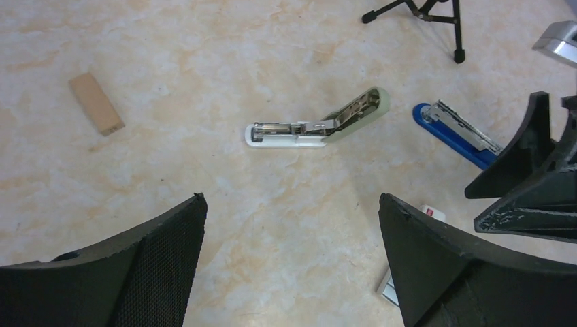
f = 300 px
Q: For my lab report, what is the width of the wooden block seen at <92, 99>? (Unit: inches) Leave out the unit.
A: 1
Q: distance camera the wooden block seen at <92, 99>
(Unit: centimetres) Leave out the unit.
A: 33
